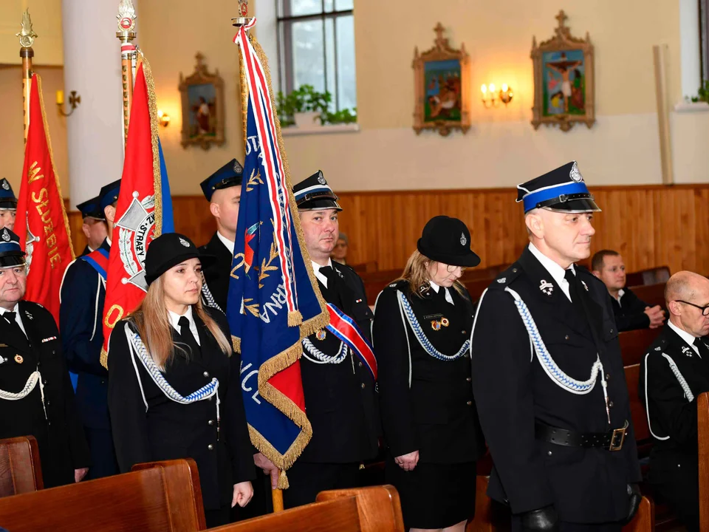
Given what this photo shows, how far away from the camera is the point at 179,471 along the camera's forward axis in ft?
8.42

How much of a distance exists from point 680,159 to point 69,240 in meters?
6.91

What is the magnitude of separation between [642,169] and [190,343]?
7.92m

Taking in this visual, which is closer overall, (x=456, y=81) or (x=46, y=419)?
(x=46, y=419)

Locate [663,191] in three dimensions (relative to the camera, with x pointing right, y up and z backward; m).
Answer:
(3.22, 0.78, -9.98)

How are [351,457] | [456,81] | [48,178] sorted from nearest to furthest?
1. [351,457]
2. [48,178]
3. [456,81]

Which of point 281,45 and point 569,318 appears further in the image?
point 281,45

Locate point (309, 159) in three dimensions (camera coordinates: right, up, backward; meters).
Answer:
(-0.58, 1.37, -12.45)

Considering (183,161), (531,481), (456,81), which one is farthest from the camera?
(183,161)

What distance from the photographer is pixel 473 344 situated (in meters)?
2.90

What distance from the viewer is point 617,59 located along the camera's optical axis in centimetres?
1016

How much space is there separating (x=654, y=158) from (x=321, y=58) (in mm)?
4818

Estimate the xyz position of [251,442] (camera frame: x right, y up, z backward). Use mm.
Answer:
(-369, -633, -3445)

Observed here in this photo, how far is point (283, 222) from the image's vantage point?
11.8 ft

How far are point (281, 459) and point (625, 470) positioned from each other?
125cm

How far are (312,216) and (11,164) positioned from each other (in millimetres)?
11437

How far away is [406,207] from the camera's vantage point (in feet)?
38.7

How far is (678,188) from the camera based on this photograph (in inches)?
390

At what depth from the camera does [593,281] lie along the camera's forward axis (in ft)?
9.99

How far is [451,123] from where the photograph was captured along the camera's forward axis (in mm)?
11241

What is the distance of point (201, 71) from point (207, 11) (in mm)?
814

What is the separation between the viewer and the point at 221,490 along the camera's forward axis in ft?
10.4

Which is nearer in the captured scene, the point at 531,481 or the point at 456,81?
the point at 531,481
